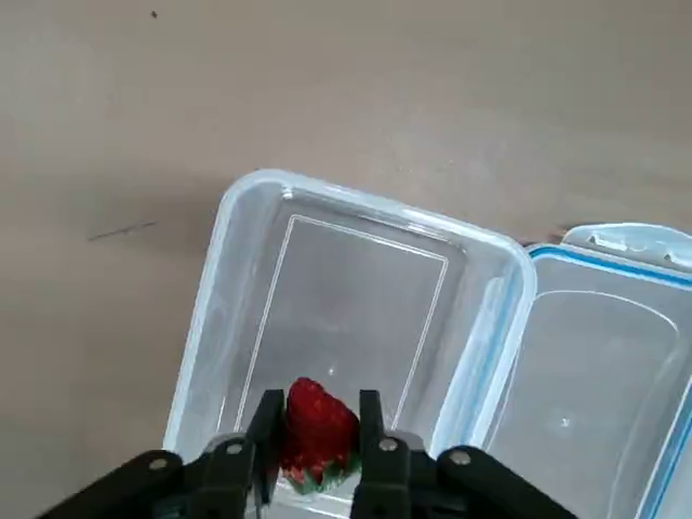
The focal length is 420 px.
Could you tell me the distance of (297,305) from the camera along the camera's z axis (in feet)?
0.764

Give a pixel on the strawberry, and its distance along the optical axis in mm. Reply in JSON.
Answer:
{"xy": [317, 430], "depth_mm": 140}

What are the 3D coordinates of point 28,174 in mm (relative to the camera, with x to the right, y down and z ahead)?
(-172, -47, 223)

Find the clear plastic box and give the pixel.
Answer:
(368,200)

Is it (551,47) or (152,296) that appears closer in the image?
(551,47)

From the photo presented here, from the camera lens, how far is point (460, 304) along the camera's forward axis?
0.230 m

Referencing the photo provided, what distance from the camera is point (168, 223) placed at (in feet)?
0.746

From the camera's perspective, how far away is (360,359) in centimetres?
23.8

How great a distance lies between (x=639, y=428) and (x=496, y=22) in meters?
0.240

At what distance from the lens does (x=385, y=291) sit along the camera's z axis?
23.1cm

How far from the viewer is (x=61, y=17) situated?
0.691 feet

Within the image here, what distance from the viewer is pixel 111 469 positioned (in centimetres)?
25.1

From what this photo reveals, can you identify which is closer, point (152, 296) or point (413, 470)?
point (413, 470)

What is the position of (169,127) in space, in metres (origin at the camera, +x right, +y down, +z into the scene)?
(-0.094, -0.071, 0.219)

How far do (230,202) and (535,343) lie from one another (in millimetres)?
181

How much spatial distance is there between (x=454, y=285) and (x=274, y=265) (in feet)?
0.326

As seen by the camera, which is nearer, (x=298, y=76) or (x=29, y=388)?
(x=298, y=76)

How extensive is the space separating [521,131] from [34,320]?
289mm

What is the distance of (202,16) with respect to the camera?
210 millimetres

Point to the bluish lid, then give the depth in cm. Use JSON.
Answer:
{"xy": [606, 357], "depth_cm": 23.5}
